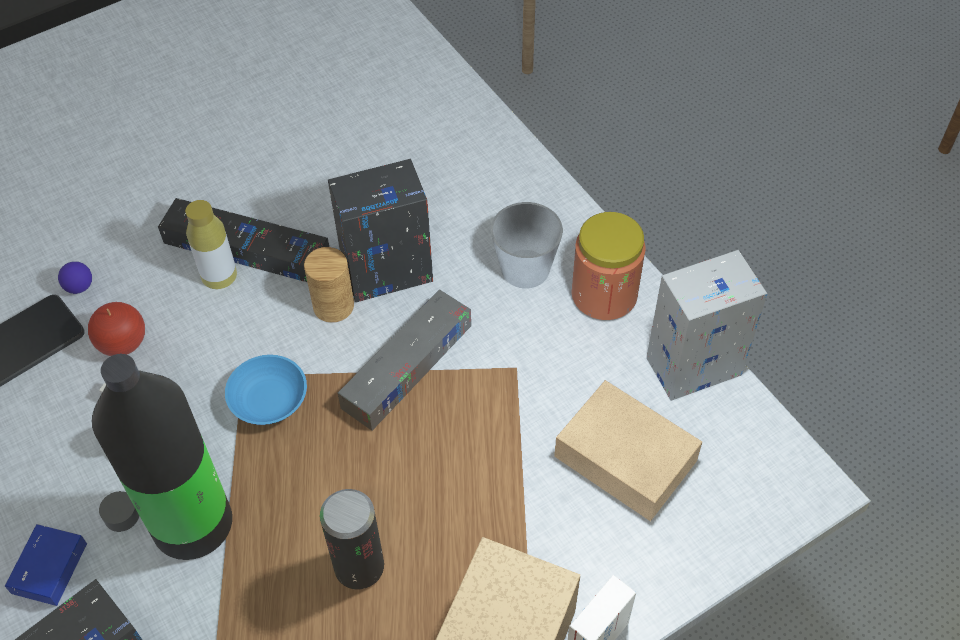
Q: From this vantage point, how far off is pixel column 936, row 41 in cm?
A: Somewhere near 300 centimeters.
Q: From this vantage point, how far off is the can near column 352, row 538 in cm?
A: Somewhere near 116 centimeters.
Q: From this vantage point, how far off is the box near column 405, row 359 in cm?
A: Somewhere near 138 centimeters.
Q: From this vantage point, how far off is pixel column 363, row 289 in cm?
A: Somewhere near 146 centimeters.
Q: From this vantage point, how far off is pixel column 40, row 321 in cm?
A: Somewhere near 146 centimeters.
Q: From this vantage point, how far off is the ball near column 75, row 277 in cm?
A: Somewhere near 146 centimeters.
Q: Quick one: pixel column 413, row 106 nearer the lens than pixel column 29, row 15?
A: yes
